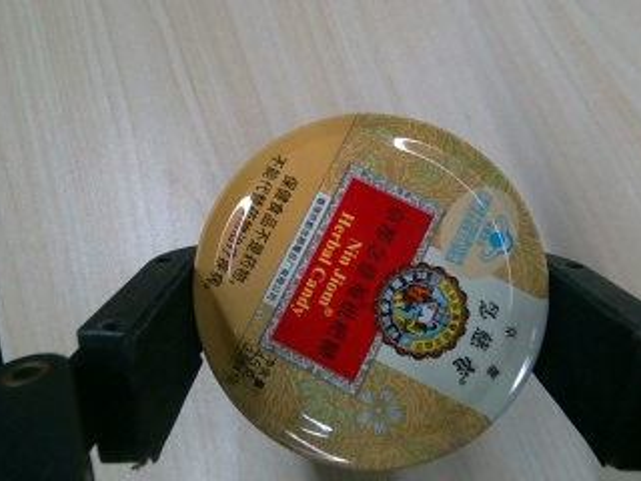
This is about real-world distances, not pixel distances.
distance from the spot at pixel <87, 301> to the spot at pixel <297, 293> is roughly 94 mm
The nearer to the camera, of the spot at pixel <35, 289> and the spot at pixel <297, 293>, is the spot at pixel <297, 293>.
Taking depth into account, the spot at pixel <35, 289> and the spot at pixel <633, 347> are 162 mm apart.
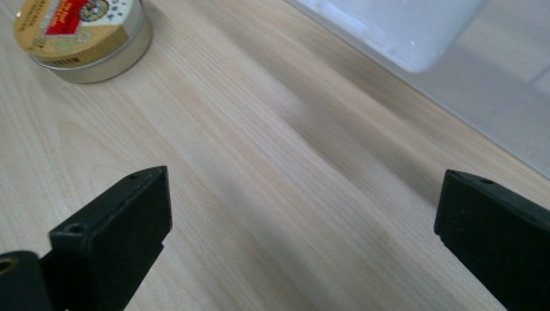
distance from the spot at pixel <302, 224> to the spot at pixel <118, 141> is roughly 107 mm
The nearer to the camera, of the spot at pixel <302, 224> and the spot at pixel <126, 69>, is the spot at pixel <302, 224>.
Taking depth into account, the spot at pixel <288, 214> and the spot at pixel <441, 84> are 107 mm apart.
